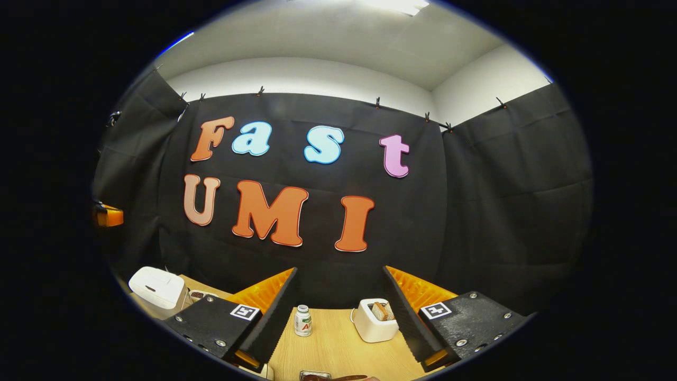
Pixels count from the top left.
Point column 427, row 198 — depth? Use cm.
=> 86.9
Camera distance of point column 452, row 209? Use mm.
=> 878
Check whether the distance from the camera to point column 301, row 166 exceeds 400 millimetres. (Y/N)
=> Y.
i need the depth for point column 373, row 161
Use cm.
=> 83.6
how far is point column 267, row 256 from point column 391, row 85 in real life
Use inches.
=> 87.6
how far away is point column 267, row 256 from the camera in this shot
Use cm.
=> 69.9
